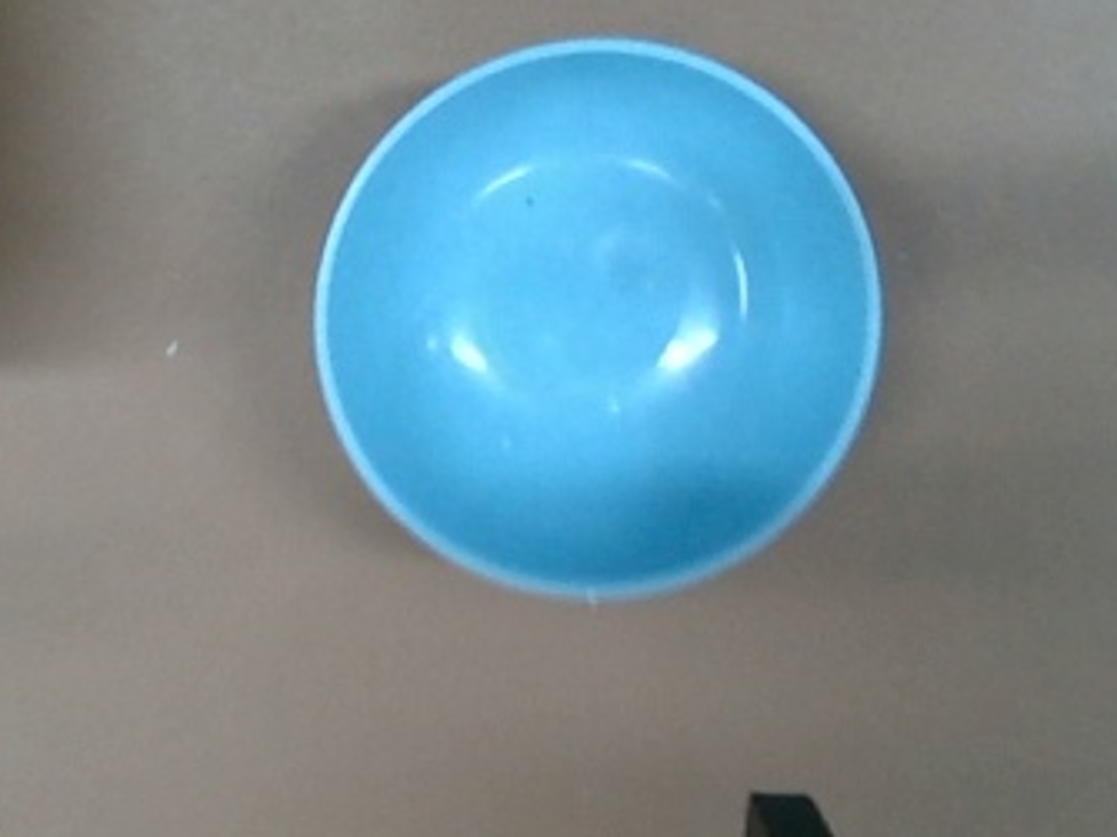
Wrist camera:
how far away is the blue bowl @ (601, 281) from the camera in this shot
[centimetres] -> 34.7 cm
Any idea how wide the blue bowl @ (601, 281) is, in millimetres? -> 136 mm
